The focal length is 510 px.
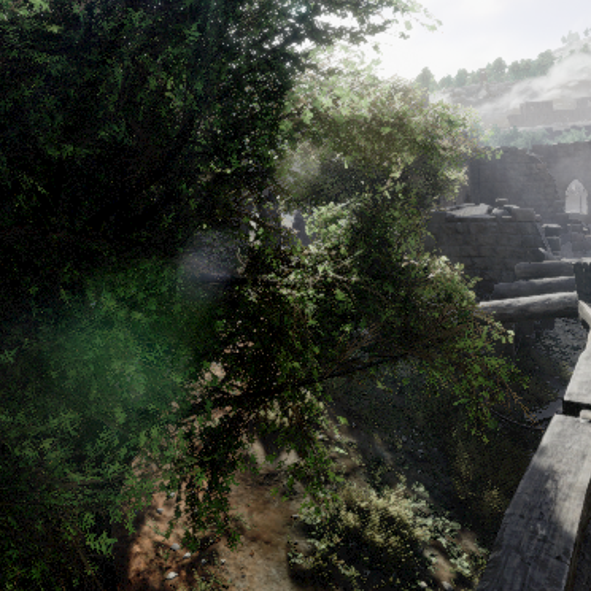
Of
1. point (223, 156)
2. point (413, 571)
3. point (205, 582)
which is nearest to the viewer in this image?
point (223, 156)

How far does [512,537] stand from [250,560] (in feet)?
14.5

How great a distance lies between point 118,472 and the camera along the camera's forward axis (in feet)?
7.01

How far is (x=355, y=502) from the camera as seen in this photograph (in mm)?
7903

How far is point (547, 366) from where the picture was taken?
543 inches

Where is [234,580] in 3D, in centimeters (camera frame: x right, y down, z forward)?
(-77, 334, 672)

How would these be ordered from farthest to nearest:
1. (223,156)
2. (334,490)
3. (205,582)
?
1. (334,490)
2. (205,582)
3. (223,156)

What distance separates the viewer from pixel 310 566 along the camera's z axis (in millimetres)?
7092

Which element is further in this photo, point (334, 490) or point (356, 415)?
point (356, 415)

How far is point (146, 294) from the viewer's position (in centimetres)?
348

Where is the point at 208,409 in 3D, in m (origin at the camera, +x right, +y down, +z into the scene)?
(-0.60, 0.74, 3.57)

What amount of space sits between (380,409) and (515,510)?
6.51 meters

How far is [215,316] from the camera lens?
12.9 feet

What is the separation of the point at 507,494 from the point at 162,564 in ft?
18.2

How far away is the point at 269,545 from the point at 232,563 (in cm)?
55

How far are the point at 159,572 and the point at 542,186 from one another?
113 ft

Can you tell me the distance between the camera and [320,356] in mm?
3912

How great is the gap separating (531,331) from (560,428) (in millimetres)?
10238

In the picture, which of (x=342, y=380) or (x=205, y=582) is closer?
(x=205, y=582)

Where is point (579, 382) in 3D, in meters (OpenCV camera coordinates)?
(2.93, 0.84, 5.76)

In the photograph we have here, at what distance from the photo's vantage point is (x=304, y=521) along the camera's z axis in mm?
7674

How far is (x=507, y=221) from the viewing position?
17348 millimetres

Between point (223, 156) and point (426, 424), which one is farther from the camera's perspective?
point (426, 424)
